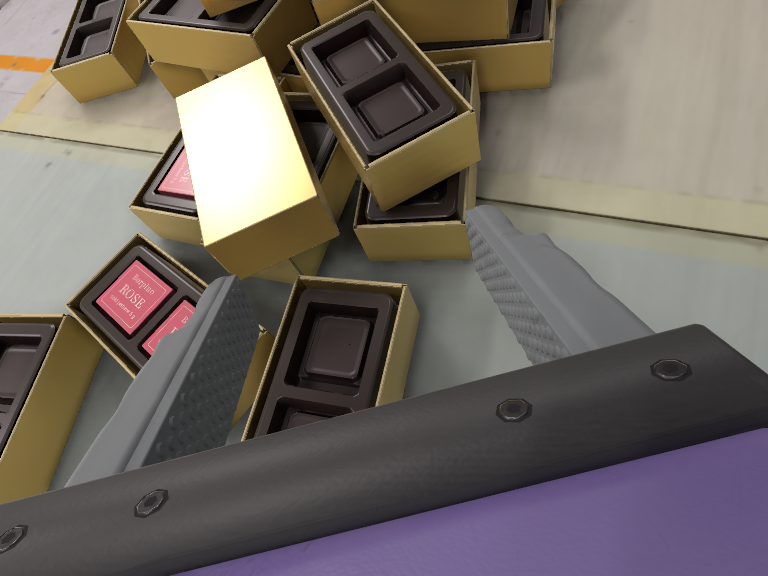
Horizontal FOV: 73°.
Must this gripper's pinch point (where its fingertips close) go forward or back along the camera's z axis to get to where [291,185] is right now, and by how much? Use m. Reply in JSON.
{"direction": "forward", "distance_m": 0.063}

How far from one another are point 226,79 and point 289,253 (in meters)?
0.119

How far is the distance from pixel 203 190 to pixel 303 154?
0.176ft

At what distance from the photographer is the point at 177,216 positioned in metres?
0.308

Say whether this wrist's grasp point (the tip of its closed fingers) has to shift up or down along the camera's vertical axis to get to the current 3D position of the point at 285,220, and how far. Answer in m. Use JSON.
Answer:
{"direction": "up", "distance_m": 0.027}

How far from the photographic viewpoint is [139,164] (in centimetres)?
39.6

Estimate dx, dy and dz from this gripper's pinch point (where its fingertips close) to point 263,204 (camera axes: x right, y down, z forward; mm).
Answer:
(-48, -34, 61)

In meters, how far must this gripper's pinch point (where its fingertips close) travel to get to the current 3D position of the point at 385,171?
0.081

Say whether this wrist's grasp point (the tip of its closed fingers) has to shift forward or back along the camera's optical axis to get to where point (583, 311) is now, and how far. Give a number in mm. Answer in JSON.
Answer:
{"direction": "back", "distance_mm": 83}

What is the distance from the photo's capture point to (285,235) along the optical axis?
0.838ft

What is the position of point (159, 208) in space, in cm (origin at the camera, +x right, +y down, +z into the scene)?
(-13.9, -4.9, 32.1)

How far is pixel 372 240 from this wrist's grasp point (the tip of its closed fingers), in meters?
0.095

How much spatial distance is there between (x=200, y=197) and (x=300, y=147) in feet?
0.184

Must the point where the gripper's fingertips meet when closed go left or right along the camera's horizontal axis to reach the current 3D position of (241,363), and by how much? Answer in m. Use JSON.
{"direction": "left", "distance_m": 0.035}

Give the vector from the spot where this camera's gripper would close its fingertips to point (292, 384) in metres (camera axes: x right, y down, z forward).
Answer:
(-0.034, 0.051, 0.059)

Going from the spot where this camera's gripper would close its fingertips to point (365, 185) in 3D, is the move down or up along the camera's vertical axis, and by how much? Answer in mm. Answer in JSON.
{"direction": "up", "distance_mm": 51}

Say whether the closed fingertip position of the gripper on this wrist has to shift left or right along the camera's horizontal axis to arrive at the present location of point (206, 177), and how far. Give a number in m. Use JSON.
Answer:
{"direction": "left", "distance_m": 0.082}

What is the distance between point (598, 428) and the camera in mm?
61

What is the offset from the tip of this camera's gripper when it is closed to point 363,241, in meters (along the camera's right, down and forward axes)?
(-0.002, -0.020, 0.095)

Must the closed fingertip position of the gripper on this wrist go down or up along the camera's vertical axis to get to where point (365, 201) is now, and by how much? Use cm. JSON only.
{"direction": "up", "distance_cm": 4.2}
